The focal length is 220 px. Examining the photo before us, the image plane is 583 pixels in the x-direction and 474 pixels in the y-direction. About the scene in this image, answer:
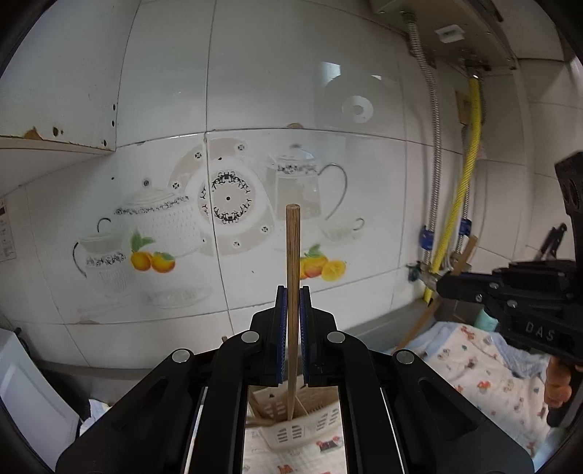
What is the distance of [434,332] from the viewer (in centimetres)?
48.9

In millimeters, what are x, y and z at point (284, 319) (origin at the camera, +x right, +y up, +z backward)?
(-4, -37, -94)

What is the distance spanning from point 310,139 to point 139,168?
0.229m

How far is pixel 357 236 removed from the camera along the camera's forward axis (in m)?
0.360

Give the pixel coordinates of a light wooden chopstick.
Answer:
[292, 248]

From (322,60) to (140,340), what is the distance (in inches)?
20.65

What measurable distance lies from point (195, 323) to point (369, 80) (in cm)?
47.9

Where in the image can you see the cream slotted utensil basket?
(288, 434)

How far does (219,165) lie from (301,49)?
213 mm

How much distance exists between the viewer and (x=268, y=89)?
9.84 inches

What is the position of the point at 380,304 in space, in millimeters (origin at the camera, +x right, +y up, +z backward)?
(182, -143, -432)

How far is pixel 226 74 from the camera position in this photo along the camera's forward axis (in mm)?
225

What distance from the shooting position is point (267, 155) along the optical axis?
276 mm

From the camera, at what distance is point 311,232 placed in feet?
1.077

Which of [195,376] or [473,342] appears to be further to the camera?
[473,342]

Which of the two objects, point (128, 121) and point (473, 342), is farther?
point (473, 342)

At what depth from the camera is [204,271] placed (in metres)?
0.287

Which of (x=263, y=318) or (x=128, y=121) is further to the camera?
(x=128, y=121)

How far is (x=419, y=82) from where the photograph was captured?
32.5 cm
